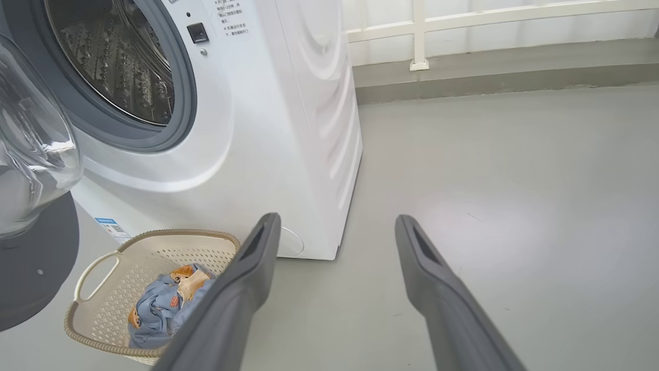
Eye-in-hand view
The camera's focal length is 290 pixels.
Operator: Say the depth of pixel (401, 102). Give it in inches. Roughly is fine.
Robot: approximately 43 in
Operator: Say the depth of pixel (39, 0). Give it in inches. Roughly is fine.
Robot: approximately 16 in
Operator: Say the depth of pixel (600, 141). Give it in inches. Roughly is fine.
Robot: approximately 28 in
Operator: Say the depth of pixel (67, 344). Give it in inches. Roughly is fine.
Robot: approximately 23 in
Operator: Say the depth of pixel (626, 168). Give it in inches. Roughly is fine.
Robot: approximately 25 in
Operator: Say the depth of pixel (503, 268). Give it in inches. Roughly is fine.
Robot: approximately 20 in
